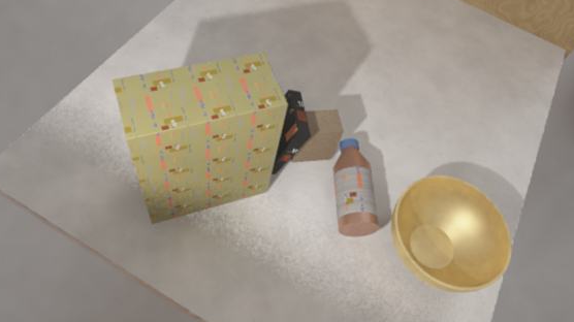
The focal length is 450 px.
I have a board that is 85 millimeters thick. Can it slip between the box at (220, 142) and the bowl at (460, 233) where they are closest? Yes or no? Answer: yes
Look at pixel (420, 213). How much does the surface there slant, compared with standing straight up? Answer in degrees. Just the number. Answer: 50
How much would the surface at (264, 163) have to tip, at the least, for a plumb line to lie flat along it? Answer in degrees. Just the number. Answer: 0
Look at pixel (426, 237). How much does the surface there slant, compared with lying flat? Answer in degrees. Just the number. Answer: 0
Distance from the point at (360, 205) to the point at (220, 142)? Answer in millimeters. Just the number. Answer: 231
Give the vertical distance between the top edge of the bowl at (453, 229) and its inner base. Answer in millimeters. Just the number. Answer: 70
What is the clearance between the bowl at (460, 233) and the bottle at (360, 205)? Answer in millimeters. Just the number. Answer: 17
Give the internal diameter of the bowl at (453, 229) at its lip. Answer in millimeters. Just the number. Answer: 158
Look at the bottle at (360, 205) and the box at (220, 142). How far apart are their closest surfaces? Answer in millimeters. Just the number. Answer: 100
